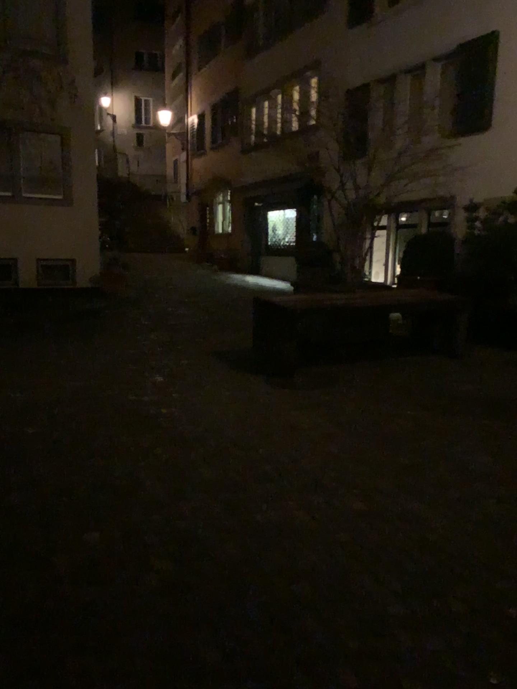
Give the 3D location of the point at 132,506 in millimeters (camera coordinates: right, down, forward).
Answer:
(-671, 904, 3037)

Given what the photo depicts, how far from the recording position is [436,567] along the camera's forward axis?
261 cm

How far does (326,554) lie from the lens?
2.66 metres

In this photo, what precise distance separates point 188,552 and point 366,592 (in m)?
0.82

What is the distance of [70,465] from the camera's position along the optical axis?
3496 millimetres

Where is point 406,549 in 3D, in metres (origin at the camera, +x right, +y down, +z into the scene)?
(0.72, 1.03, 2.75)

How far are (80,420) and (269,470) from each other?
5.25ft

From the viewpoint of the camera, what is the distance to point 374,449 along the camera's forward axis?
13.3ft

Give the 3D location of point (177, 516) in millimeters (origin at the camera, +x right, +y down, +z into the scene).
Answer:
(-414, 934, 2951)

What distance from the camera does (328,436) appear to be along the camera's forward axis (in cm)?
426

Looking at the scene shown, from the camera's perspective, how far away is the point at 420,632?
2164 millimetres

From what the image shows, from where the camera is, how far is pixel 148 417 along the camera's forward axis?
4438 millimetres

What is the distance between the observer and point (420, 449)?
4066mm

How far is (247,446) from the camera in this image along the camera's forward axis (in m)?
3.95
